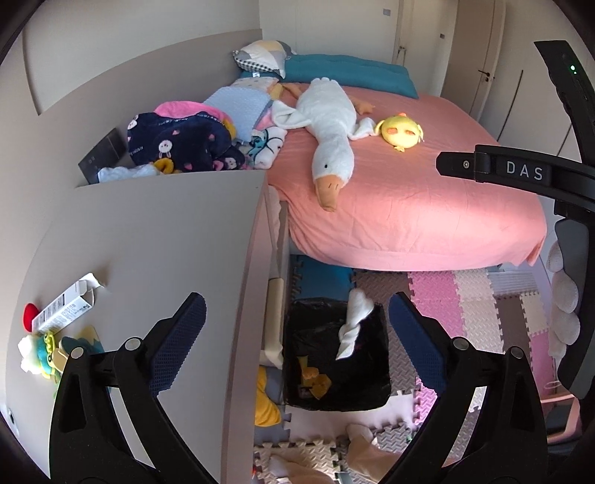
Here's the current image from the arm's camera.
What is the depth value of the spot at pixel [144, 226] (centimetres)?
roughly 26.5 cm
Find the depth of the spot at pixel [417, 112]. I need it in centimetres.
roughly 121.9 cm
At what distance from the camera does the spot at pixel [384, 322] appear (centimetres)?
roughly 68.1 cm
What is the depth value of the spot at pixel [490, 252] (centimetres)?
roughly 86.5 cm
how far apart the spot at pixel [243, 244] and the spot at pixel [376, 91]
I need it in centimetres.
roughly 176.1 cm
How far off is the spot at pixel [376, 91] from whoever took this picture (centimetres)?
roughly 143.7 cm
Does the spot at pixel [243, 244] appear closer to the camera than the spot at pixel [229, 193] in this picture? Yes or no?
yes
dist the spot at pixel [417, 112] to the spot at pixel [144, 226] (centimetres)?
roughly 160.5 cm
